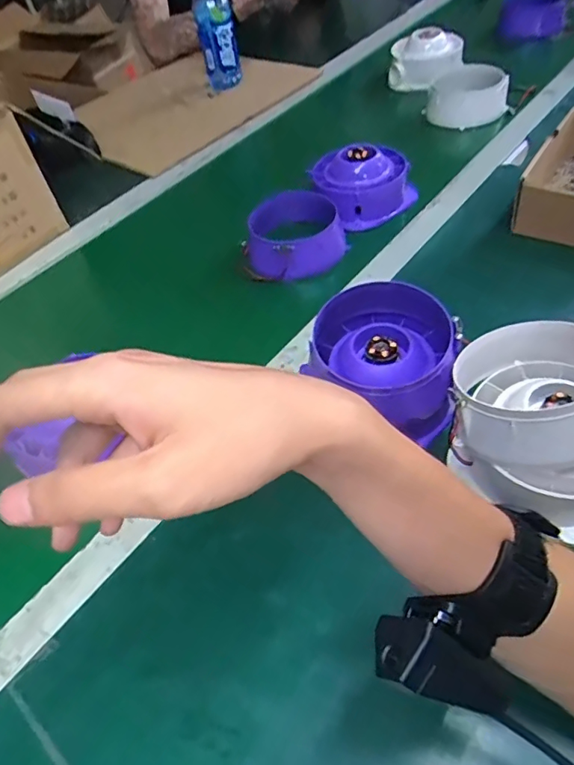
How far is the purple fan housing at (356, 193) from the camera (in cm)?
73.3
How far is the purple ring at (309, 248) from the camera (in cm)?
68.9
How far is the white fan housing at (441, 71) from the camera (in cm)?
95.0
